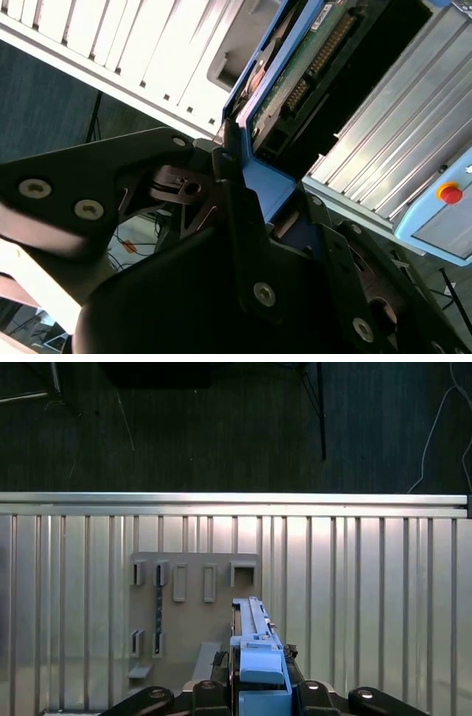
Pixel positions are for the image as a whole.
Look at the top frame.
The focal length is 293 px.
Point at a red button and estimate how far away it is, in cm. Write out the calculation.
Position in the image: (449, 193)
Opposite edges: (442, 200), (458, 184)
Span in the image = √((458 - 442)² + (200 - 184)²) = 23 px
True span ≈ 3.7 cm
Depth = focal length × true span / span in the image = 293 × 3.7 / 23 = 47.1 cm
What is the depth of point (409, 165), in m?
0.52
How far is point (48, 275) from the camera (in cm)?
6.5
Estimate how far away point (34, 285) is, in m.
0.07
